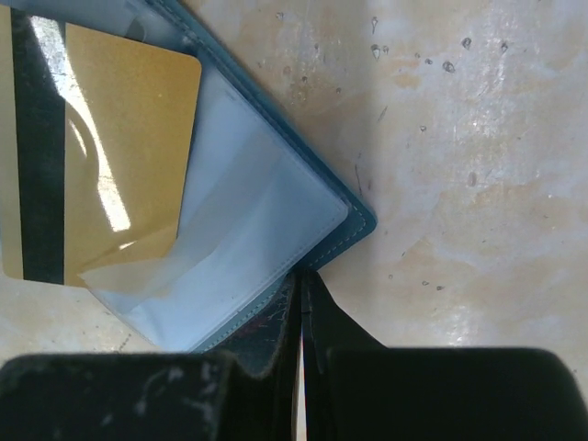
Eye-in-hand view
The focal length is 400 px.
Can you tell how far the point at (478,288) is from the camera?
139 millimetres.
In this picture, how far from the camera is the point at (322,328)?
89 millimetres.
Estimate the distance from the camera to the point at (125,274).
147 millimetres.
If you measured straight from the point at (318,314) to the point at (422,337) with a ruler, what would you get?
74 millimetres.
